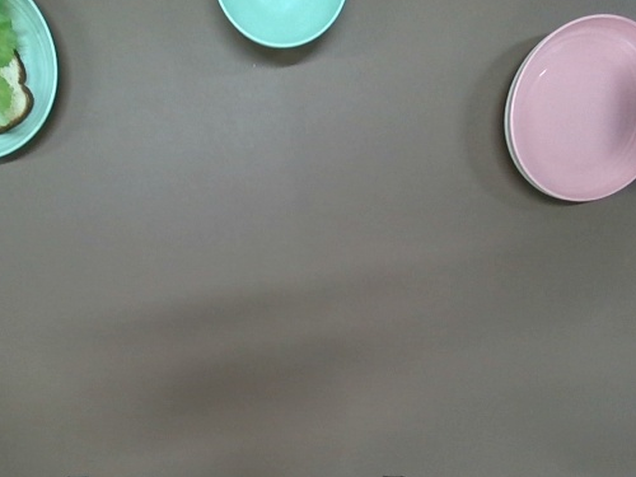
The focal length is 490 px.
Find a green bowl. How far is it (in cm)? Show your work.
Location: (280, 19)
Endpoints: (229, 19), (335, 19)
Apparent size = 335 - 229 = 106 px
True size ~ 10.6 cm
Depth = focal length * true size / apparent size = 490 * 10.6 / 106 = 49.0 cm
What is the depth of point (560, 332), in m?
0.638
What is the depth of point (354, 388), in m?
0.638
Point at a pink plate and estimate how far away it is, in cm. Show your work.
Location: (588, 112)
Endpoints: (588, 17), (588, 200)
Apparent size = 200 - 17 = 183 px
True size ~ 19.7 cm
Depth = focal length * true size / apparent size = 490 * 19.7 / 183 = 52.7 cm
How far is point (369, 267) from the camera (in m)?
0.603
